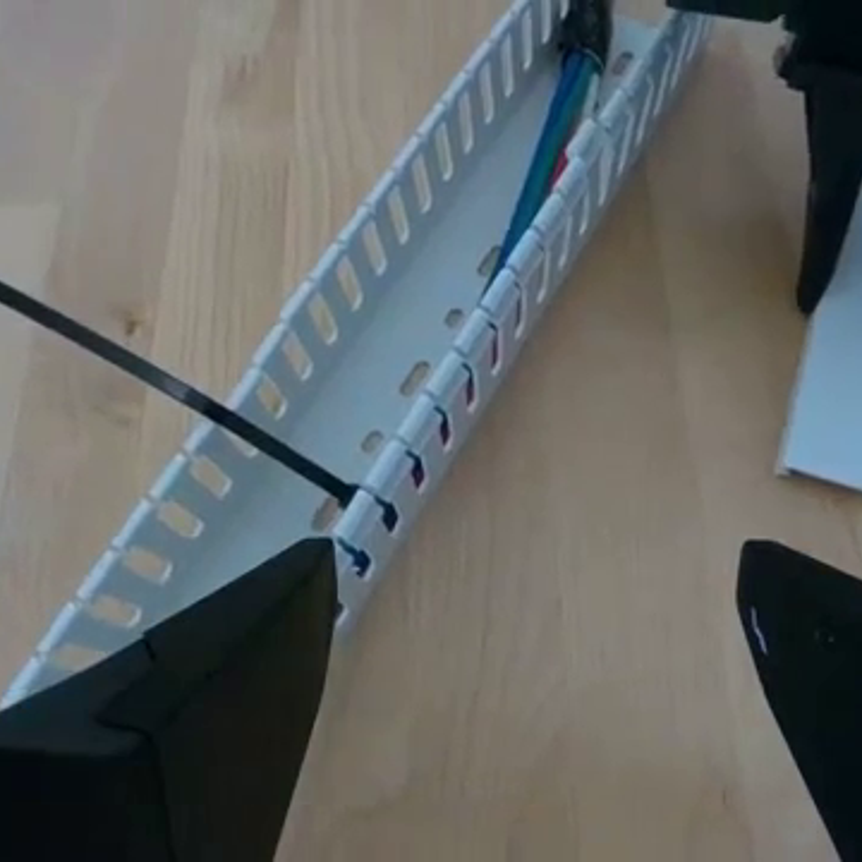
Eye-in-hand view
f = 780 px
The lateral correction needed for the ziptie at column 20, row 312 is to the left.
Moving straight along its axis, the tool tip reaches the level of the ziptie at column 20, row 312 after 0.174 meters.
